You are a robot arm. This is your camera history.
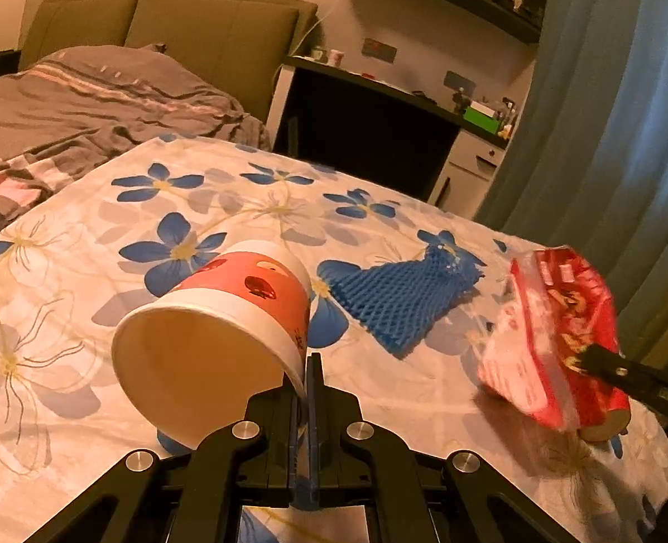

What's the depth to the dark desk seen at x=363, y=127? approx. 1.40 m
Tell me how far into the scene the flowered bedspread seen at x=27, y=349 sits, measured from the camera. approx. 0.12 m
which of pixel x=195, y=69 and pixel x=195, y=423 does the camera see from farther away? pixel x=195, y=69
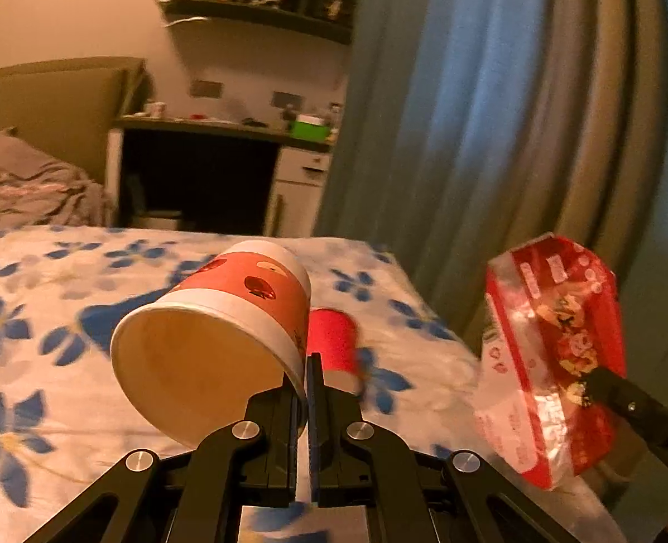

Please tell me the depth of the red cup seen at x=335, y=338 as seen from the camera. approx. 0.32 m
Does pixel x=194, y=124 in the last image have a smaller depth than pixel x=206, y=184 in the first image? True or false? false
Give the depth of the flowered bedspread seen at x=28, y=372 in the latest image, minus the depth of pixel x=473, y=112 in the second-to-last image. -1.20 m
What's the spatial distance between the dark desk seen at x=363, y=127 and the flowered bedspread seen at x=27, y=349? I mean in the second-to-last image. approx. 1.48 m
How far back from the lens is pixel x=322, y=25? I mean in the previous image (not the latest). approx. 1.39 m
